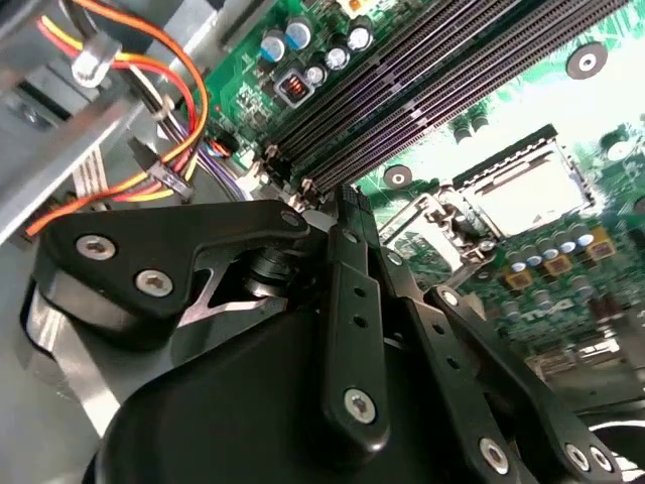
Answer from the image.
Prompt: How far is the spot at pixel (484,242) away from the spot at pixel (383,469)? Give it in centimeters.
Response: 14.3 cm

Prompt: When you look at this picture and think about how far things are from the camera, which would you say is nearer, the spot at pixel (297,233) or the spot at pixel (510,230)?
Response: the spot at pixel (297,233)

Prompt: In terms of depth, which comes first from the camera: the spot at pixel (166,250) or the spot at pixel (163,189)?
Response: the spot at pixel (166,250)

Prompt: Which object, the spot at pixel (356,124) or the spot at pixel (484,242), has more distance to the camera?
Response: the spot at pixel (484,242)

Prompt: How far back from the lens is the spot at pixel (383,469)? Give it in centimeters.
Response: 6.3 cm

